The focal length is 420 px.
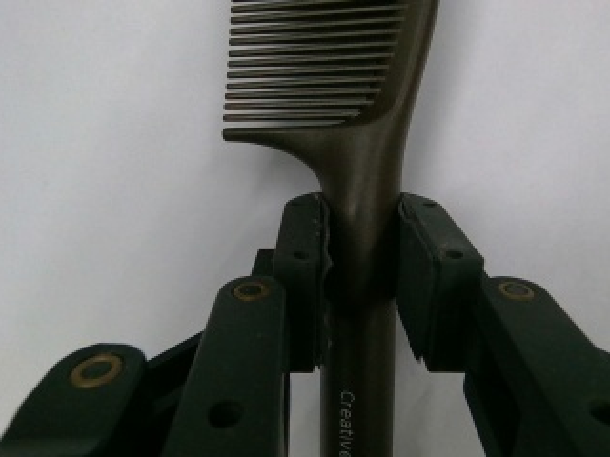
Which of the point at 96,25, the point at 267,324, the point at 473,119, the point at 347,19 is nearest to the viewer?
the point at 267,324

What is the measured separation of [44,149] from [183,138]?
4.8cm

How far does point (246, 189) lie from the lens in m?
0.12

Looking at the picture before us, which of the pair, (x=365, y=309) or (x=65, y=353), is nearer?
(x=365, y=309)

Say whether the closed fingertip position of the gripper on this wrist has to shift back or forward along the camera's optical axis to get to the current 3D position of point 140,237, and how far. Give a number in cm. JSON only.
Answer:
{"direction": "forward", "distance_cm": 2.2}

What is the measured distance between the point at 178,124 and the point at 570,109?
11.2 cm

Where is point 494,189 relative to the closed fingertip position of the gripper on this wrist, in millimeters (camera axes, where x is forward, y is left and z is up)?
(0, -35, 13)

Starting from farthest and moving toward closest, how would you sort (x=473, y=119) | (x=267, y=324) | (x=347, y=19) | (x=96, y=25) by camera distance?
(x=96, y=25) → (x=473, y=119) → (x=347, y=19) → (x=267, y=324)

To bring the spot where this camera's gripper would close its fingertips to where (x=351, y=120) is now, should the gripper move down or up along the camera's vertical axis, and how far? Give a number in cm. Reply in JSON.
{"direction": "up", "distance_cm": 2.6}

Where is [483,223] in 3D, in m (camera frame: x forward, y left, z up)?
(0.112, -0.050, 0.001)

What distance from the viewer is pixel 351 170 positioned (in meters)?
0.09

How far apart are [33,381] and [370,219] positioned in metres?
0.13

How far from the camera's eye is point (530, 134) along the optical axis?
4.27 inches

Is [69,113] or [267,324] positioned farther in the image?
[69,113]

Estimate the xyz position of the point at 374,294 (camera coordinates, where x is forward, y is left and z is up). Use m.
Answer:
(0.092, -0.016, -0.015)

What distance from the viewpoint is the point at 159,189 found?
130 mm

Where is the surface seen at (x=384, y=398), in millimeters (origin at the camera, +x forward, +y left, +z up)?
(95, -19, -40)

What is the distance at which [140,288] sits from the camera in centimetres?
13.3

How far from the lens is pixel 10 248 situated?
0.465ft

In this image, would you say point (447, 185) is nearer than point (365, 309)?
No

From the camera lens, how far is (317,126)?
93 mm

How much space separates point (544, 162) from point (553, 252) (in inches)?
0.97

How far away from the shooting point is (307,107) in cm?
9.4

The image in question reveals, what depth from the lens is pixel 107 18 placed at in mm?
131

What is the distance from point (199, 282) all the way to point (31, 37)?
0.312 ft

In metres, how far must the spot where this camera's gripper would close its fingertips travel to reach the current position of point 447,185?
0.03

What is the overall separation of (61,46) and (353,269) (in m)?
0.12
